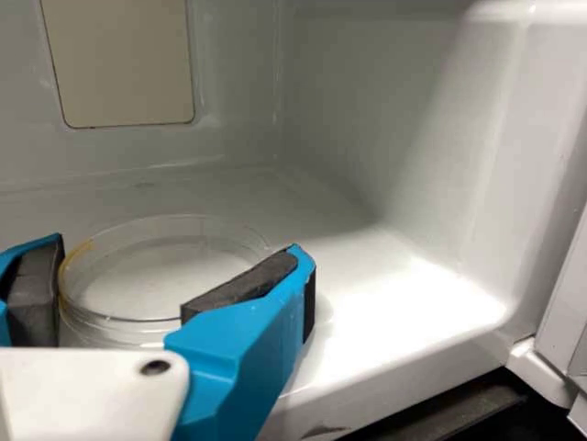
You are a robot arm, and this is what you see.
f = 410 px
Where along the depth axis is the surface at <389, 181>, counting from the camera in meters? Just the number.
0.266
Is the gap between the camera and the surface at <86, 222> smaller than 0.55 m? (Y/N)
Y.
How far into the scene is the surface at <430, 26>, counting from the camera in meters? Just the number.
0.212
What's the depth of the surface at <280, 145> in this frame in meters? Just the number.
0.407
How far would I have to move to get from the surface at <86, 222> to the surface at <130, 180> in a straight line in meters? Just the number.
0.077
